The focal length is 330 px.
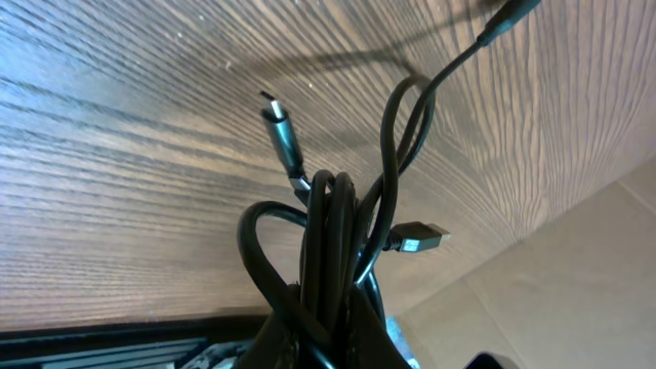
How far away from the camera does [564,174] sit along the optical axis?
0.487 metres

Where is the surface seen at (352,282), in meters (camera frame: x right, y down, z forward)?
(0.006, 0.027, 0.092)

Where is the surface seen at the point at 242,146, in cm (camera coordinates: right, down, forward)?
(-4.6, -2.1, 17.8)

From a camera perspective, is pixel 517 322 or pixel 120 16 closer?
pixel 120 16

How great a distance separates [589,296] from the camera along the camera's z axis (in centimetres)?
66.7

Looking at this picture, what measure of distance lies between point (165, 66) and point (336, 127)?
98mm

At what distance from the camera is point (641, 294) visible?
63.0 centimetres

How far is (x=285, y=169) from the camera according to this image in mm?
204

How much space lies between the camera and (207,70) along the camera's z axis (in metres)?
0.137

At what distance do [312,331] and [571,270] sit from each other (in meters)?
0.821

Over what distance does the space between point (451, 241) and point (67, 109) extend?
1.614ft

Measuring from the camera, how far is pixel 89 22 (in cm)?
10.7

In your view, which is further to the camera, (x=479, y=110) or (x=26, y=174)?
(x=479, y=110)

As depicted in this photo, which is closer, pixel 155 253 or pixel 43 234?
pixel 43 234

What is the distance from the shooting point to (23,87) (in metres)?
0.114

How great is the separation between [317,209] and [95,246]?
0.164 m

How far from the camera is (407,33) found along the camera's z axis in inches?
6.49

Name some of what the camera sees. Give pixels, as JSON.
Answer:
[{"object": "slim grey plug", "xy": [279, 117]}, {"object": "flat silver plug", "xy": [419, 238]}]
